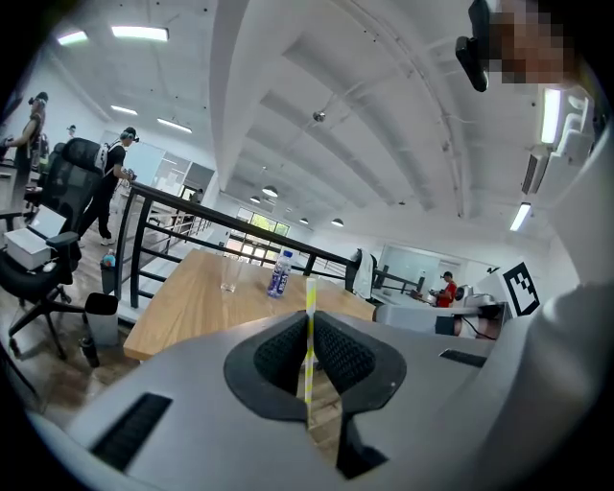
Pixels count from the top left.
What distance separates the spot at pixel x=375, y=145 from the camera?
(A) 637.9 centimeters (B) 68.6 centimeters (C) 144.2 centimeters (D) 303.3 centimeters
D
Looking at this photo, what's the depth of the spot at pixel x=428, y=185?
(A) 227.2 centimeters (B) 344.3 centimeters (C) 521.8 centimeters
B
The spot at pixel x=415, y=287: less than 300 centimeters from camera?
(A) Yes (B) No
B
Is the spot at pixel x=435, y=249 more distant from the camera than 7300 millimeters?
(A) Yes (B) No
B
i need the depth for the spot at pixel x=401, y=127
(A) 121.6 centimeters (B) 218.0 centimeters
B
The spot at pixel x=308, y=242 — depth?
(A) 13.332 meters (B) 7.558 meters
B
